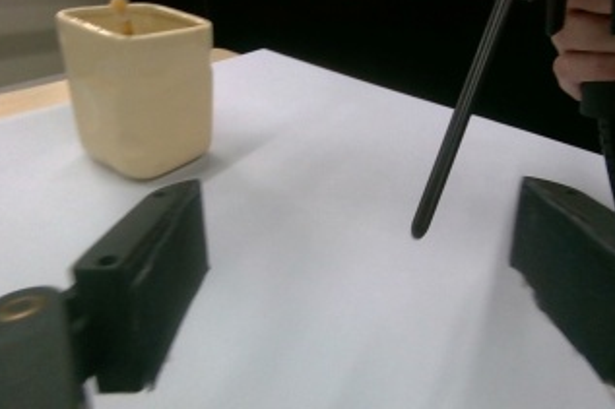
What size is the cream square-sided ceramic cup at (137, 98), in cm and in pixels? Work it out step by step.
True size ≈ 13.8 cm
Endpoints: (133, 4), (141, 177)
Size in the image = √((141 − 133)² + (177 − 4)²) = 173 px
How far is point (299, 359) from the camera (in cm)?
20.8
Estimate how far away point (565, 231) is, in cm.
8.2
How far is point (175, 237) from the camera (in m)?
0.08
